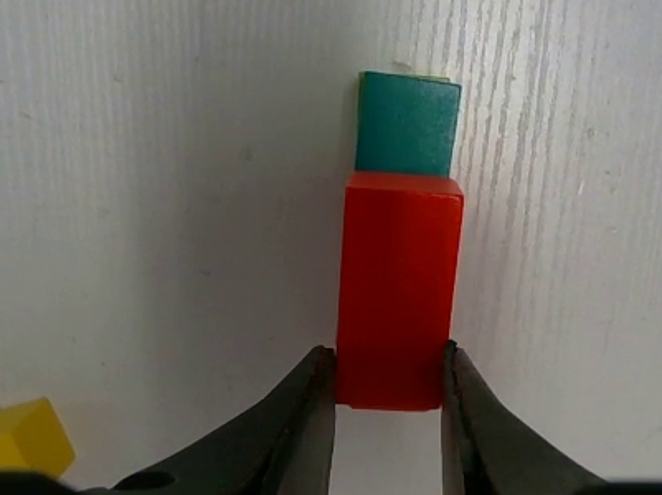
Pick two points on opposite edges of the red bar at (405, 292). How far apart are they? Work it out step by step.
Physical span: about 2.5 cm
Opposite edges: (340, 288), (453, 296)
Apparent span = sqrt((453 - 340)^2 + (296 - 288)^2) = 113 px
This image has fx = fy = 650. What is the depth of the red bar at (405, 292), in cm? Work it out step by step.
Distance from the camera = focal length * physical span / apparent span = 650 * 2.5 / 113 = 14.4 cm
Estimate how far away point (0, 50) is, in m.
0.190
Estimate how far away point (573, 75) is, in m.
0.200
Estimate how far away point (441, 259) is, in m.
0.139
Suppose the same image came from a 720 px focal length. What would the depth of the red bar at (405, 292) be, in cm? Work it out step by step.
Distance from the camera = focal length * physical span / apparent span = 720 * 2.5 / 113 = 15.9 cm
